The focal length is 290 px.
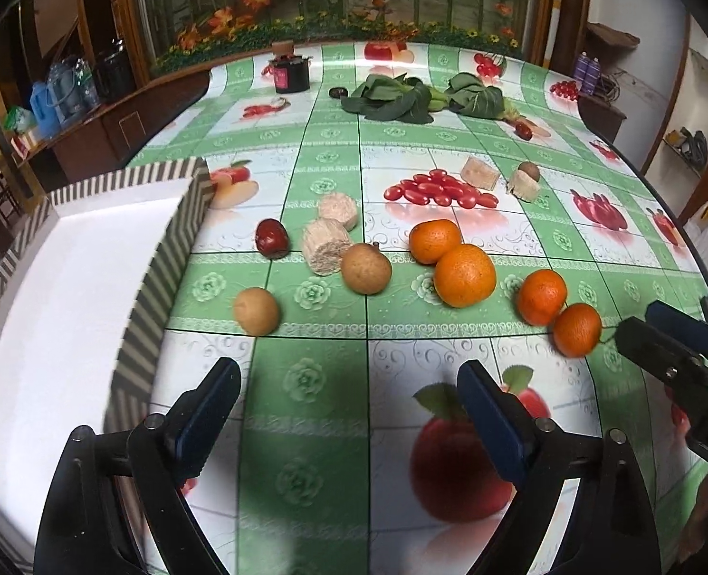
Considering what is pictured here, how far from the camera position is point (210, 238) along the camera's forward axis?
192 millimetres

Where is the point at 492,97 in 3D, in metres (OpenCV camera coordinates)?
(0.191, -0.260, 0.307)

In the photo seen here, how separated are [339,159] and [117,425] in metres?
0.258

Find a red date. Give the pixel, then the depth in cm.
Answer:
[272, 236], 16.9 cm

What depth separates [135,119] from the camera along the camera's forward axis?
890 mm

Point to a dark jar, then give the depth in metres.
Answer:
[291, 74], 0.355 metres

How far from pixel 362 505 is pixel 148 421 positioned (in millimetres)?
91

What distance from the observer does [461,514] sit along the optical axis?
3.73 inches

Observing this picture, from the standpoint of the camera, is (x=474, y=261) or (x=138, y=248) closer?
(x=474, y=261)

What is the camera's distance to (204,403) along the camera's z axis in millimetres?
80

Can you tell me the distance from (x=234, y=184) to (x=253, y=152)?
0.059 metres

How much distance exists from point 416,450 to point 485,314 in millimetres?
86

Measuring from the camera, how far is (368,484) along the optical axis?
0.106m

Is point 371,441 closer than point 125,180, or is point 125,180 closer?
point 371,441

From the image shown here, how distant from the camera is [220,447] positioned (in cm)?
11.2

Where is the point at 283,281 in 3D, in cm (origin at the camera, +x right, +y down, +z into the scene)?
(-4.2, -0.4, 17.0)

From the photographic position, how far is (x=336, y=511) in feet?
0.323

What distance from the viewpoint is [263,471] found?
10.7cm

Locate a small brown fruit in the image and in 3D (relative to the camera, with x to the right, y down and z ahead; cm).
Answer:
[527, 171], at (16.1, -10.8, 22.2)

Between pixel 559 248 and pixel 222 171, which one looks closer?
pixel 559 248
